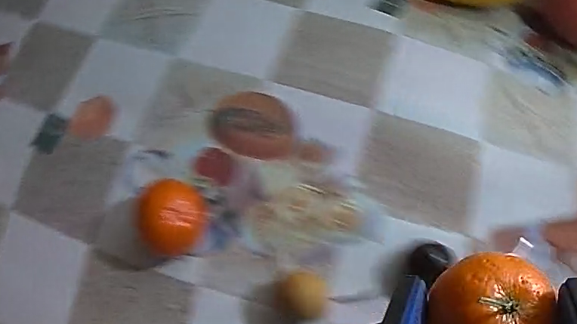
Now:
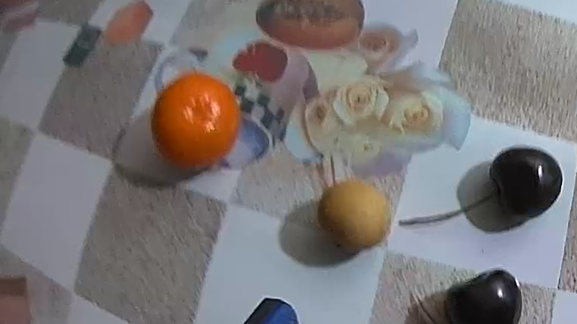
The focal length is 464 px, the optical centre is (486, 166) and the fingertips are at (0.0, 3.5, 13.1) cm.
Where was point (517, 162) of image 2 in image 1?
[422, 255]
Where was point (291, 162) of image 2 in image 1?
[248, 253]
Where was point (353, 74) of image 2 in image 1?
[292, 181]
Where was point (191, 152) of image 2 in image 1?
[170, 245]
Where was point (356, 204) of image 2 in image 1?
[300, 286]
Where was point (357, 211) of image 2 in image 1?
[301, 292]
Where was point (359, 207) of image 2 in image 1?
[303, 289]
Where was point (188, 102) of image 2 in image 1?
[168, 204]
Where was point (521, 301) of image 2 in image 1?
out of view
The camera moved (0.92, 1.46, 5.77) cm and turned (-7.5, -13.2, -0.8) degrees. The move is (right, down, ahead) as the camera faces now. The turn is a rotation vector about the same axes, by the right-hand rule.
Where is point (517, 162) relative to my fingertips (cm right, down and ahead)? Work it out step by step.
Same point in image 1: (422, 255)
Lens distortion: small
Without the rotation = (422, 255) rotated by (7.5, 13.2, 0.8) degrees = (529, 193)
Shift in y = 193 - 162 = 31 px
Pixels from centre = 193 - 166 = 27 px
Depth = (focal length * move down - pixels from centre * move ahead) / shift = (464 * 1.46 - 27 * 5.77) / 31 = (677.44 - 155.79) / 31 = 521.65 / 31 = 16.8 cm
Right of the camera = (x - centre x) * depth / focal length = (517 - 486) * 16.8 / 464 = 1.1 cm
Down from the camera = (y - centre y) * depth / focal length = (162 - 166) * 16.8 / 464 = -0.1 cm
From the fingertips = (right, down, depth) - fingertips = (1.1, -0.1, 16.8) - (0.0, 3.5, 13.1) = (1.1, -3.6, 3.7) cm
Between the fingers? no
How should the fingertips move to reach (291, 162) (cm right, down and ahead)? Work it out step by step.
Same point in image 1: (248, 253)
Lens distortion: too large to triangulate
Depth ~ 17.3 cm
Right of the camera ~ -7.7 cm
Down from the camera ~ -0.1 cm
From the fingertips = (right, down, depth) - fingertips = (-7.7, -0.1, 17.3) - (0.0, 3.5, 13.1) = (-7.7, -3.6, 4.2) cm
Between the fingers? no
